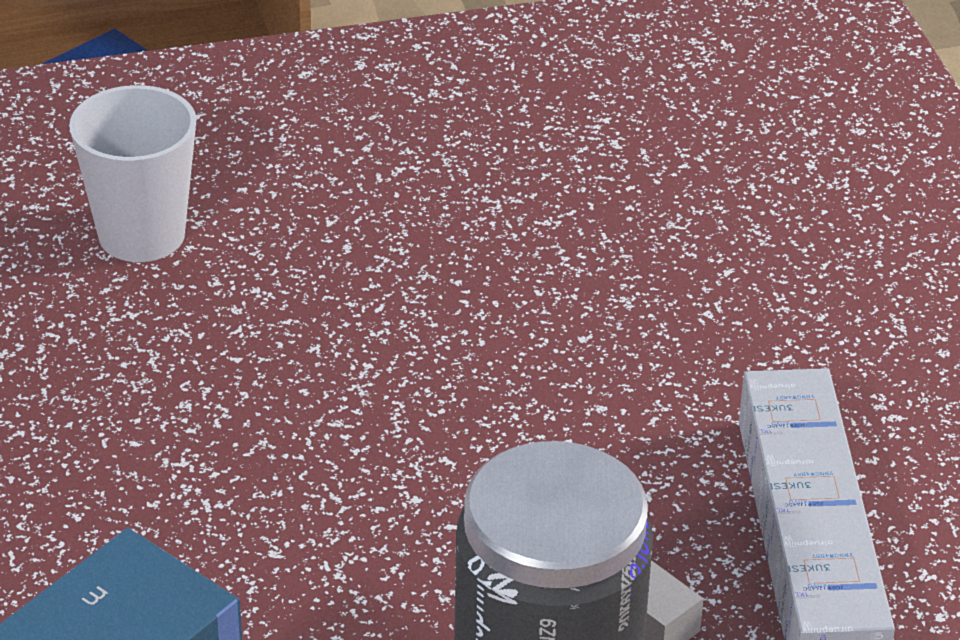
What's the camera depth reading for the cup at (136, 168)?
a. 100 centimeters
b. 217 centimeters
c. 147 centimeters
c

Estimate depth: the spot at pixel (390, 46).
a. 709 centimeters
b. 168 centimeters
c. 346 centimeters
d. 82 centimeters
b

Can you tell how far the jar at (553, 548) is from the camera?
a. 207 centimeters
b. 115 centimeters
b

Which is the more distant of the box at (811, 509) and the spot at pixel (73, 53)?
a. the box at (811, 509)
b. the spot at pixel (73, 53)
b

